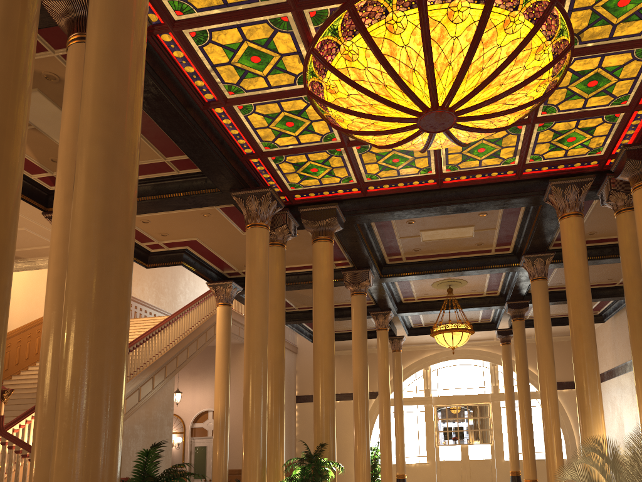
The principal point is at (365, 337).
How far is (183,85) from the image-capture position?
6183 millimetres

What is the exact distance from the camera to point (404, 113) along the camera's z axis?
6.04 m

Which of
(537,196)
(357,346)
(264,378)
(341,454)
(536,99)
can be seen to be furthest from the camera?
(341,454)

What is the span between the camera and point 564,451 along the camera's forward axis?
897 inches

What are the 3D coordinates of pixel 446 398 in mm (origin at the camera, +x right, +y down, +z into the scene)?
(3679, 2664, 23980)

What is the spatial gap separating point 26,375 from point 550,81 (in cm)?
1358

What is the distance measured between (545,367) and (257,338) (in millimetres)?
6309

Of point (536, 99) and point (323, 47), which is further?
point (536, 99)

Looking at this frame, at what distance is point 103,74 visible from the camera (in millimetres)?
3277

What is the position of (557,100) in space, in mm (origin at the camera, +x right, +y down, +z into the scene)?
(2377, -2971, 6827)

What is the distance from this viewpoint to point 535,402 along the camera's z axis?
2341cm

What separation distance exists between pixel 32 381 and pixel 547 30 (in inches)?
527

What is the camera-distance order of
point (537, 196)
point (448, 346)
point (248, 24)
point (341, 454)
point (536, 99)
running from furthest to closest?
point (341, 454)
point (448, 346)
point (537, 196)
point (536, 99)
point (248, 24)

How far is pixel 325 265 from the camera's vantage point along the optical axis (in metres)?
8.84

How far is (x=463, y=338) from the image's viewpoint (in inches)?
557

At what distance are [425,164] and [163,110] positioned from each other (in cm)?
381

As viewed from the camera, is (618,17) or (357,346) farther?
(357,346)

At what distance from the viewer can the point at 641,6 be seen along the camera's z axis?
5.37 m

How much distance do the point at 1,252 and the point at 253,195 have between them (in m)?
5.16

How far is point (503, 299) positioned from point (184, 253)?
9.17m

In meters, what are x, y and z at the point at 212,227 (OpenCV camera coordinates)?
(-2.92, -2.11, 10.39)

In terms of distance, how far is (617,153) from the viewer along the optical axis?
817 centimetres

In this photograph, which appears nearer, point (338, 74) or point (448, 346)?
point (338, 74)
